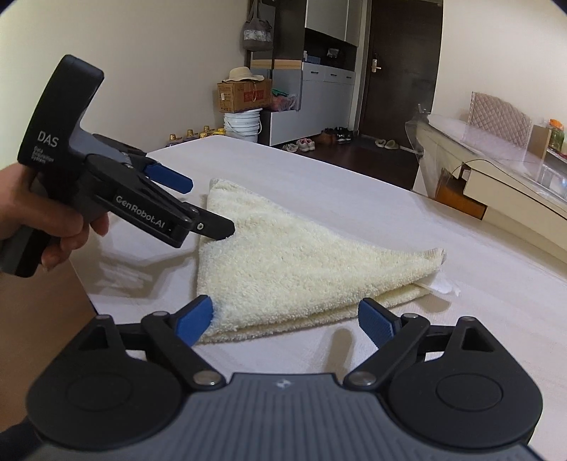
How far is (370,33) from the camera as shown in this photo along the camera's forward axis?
2429mm

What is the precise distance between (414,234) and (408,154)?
2991 millimetres

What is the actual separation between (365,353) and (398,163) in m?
2.66

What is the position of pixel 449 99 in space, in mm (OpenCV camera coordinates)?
(1065, -912, 1280)

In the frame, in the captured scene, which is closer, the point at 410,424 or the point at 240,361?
the point at 410,424

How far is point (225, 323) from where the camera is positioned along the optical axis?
0.15 m

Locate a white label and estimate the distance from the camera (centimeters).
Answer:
(443, 287), 18.6 centimeters

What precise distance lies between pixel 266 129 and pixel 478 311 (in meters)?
2.20

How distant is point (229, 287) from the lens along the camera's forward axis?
0.547 feet

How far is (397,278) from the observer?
17.8 cm

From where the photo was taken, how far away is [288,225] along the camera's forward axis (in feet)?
0.75

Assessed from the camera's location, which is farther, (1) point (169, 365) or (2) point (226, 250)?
(2) point (226, 250)

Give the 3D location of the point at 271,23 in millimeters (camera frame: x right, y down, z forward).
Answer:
(-129, -2007, 1832)

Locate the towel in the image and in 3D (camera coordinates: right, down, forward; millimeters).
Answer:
(291, 255), at (4, 12, 197)

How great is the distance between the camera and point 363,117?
307.9 cm

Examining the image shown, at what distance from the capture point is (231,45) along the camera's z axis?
1.70 meters

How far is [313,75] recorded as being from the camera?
85.26 inches

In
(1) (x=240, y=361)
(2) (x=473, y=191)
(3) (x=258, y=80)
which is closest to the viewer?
(1) (x=240, y=361)

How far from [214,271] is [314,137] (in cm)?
277.3
